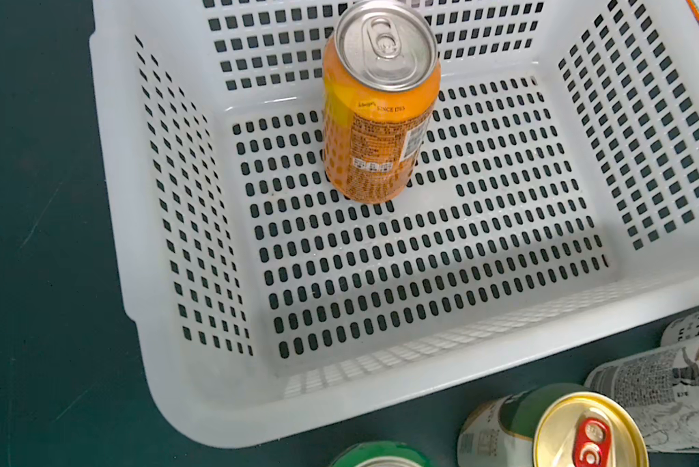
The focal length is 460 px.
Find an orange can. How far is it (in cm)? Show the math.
Position in the image: (381, 52)
Edges: (325, 101), (435, 101)
Span in the image = 435 - 325 = 110 px
Actual span ~ 5.9 cm
Distance = focal length * actual span / span in the image = 460 * 5.9 / 110 = 24.7 cm
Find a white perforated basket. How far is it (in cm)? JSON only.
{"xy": [586, 211], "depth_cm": 36.4}
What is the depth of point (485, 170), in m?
0.362
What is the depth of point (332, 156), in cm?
29.5
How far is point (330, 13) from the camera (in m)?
0.312
